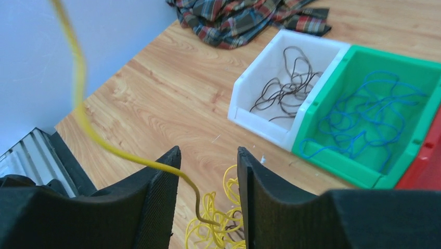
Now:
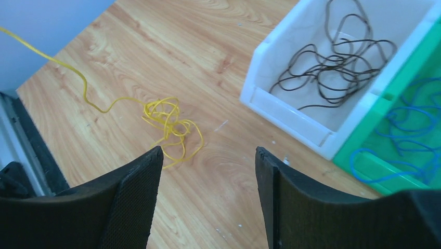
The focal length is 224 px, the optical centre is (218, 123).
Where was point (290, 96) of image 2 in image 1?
[264, 113]
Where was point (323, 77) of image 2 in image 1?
[285, 99]
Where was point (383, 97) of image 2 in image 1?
[312, 104]
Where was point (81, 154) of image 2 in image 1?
[109, 169]
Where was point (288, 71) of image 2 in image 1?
[262, 97]
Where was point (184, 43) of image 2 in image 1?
[187, 83]
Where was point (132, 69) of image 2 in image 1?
[148, 104]
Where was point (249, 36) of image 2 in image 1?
[234, 76]
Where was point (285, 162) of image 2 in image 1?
[262, 159]
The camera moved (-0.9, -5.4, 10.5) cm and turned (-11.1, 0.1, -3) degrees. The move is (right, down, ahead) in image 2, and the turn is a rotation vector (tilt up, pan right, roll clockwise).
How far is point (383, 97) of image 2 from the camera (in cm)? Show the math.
Same point in image 1: (312, 104)
Lens distortion: small
Without the rotation = (312, 104) rotated by (11.1, -0.1, 3) degrees = (317, 64)
Parallax in x = 317 - 383 = -66 px
Pixels from centre = 317 - 218 = 99 px
Depth = (focal length · move right - pixels from centre · move ahead) / parallax = (224 · (-0.9) - 99 · 10.5) / (-66) = (-201.6 - 1039.5) / (-66) = -1241.1 / (-66) = 18.8 cm
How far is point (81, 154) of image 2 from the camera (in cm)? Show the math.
Same point in image 1: (109, 169)
Lens distortion: small
Without the rotation = (109, 169) rotated by (11.1, -0.1, 3) degrees = (109, 119)
Parallax in y = 119 - 154 = -35 px
Pixels from centre = 119 - 123 = -4 px
Depth = (focal length · move down - pixels from centre · move ahead) / parallax = (224 · (-5.4) - (-4) · 10.5) / (-35) = (-1209.6 - (-42)) / (-35) = -1167.6 / (-35) = 33.4 cm
